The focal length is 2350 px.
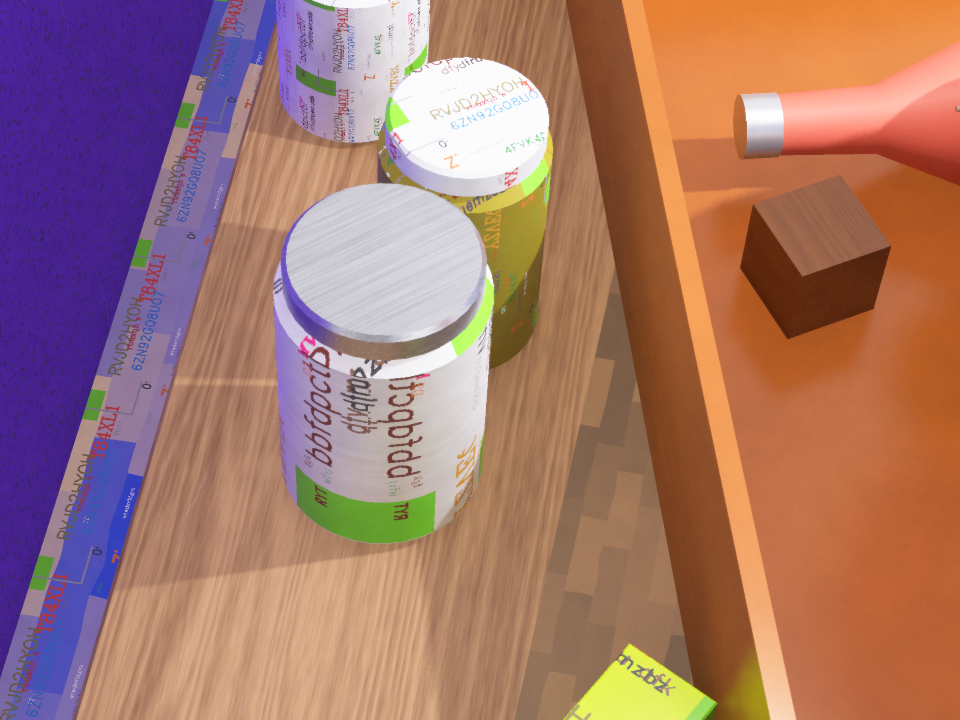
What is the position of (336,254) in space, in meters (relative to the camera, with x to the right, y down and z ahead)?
(-0.055, -0.040, 0.902)

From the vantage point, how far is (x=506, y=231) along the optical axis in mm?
969

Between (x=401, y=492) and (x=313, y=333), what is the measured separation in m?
0.10

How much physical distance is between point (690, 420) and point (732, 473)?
56 millimetres

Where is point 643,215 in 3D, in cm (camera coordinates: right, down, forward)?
(7.0, -6.2, 100.4)

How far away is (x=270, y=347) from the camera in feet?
3.45

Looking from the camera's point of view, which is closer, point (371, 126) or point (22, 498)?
point (371, 126)

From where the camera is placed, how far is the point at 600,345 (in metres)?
1.06

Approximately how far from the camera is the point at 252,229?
1.09 m

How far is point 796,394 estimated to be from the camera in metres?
1.04

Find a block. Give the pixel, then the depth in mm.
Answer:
(814, 256), 1034 mm

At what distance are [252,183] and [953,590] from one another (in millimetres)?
376

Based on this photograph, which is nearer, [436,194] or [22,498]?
[436,194]

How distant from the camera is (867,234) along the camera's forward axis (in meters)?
1.04

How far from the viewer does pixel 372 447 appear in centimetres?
92.9

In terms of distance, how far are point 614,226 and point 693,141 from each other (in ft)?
0.26

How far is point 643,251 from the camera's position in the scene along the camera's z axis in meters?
1.01

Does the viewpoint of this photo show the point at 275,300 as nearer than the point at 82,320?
Yes
